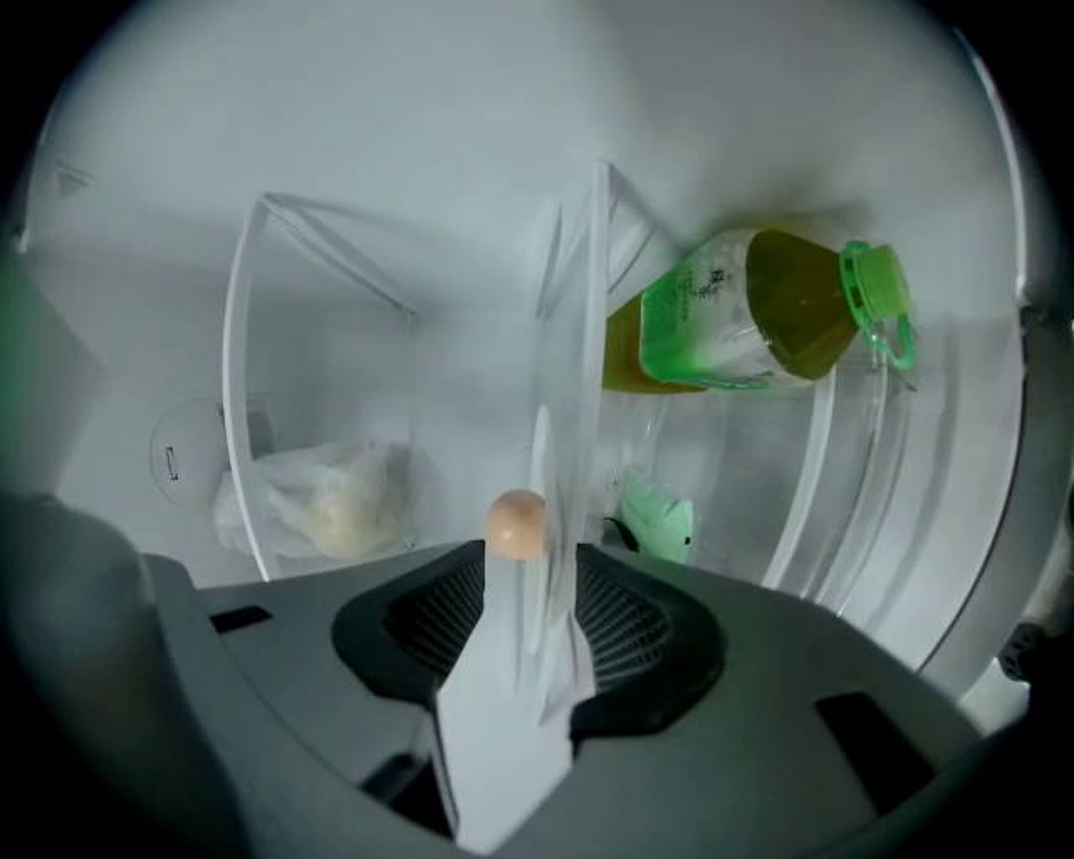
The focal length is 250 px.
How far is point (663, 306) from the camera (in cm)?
15.8
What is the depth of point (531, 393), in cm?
38.5
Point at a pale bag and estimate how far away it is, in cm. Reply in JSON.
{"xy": [326, 505], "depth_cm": 22.4}
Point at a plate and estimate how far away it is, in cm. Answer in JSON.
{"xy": [541, 546], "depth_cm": 12.3}
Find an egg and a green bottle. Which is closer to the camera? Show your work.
Egg: pixel (516, 525), depth ≈ 12.3 cm
Green bottle: pixel (757, 312), depth ≈ 9.1 cm
Depths: 9.1 < 12.3
Closer to the camera: green bottle
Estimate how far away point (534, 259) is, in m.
0.199
